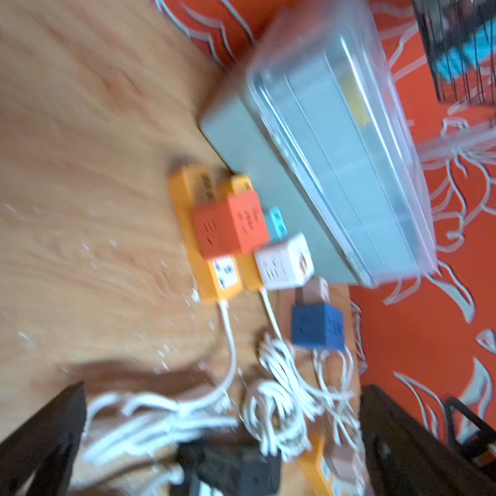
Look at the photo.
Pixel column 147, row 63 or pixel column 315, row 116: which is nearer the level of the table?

pixel column 147, row 63

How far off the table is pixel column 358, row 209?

5.8 inches

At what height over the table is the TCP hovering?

7.3 inches

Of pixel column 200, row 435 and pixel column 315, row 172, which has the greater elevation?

pixel column 315, row 172

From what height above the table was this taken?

10.2 inches

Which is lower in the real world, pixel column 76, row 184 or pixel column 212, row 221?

pixel column 76, row 184

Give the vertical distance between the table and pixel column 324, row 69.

6.9 inches

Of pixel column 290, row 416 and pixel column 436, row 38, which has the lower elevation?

pixel column 290, row 416

